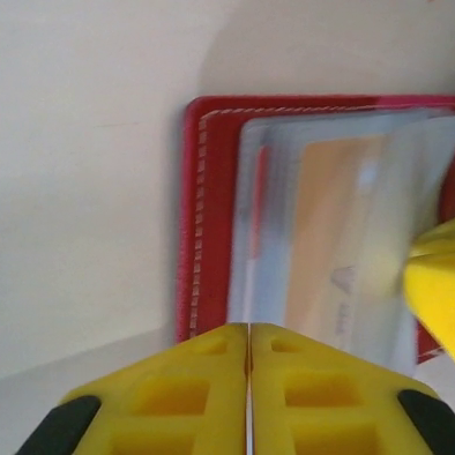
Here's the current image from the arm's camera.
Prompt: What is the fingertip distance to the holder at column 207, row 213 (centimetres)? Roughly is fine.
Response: 3cm

